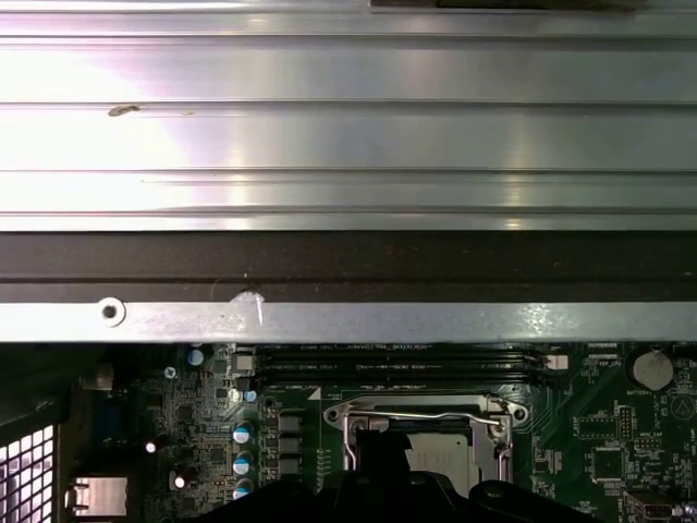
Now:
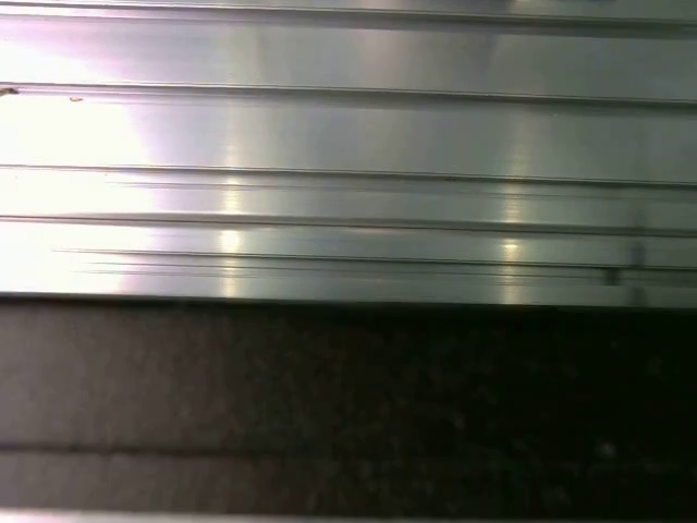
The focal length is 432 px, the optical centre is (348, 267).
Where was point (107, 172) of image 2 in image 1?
[215, 173]
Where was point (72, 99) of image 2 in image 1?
[184, 114]
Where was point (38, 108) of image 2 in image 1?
[158, 122]
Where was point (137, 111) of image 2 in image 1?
[240, 122]
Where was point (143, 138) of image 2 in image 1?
[245, 144]
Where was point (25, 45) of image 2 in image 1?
[148, 70]
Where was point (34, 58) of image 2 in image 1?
[155, 81]
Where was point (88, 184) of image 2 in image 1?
[199, 184]
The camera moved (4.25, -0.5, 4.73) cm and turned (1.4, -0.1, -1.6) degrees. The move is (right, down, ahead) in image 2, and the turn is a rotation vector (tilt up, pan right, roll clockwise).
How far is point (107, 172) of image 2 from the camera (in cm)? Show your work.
Same point in image 1: (215, 173)
Lens distortion: small
Corrected for the turn = (215, 173) rotated by (-1.4, 0.1, 1.6) degrees = (219, 180)
Disparity in x = 219 - 107 = 112 px
Pixels from centre = 219 - 348 = -129 px
Depth = (focal length * move right - pixels from centre * move ahead) / disparity = (432 * 4.25 - (-129) * 4.73) / 112 = (1836 - (-610.17)) / 112 = 2446.17 / 112 = 21.8 cm
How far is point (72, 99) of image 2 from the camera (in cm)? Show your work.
Same point in image 1: (184, 114)
Lens distortion: small
Corrected for the turn = (184, 114) rotated by (-1.4, 0.1, 1.6) degrees = (190, 121)
Disparity in x = 190 - 72 = 118 px
Pixels from centre = 190 - 348 = -158 px
Depth = (focal length * move right - pixels from centre * move ahead) / disparity = (432 * 4.25 - (-158) * 4.73) / 118 = (1836 - (-747.34)) / 118 = 2583.34 / 118 = 21.9 cm
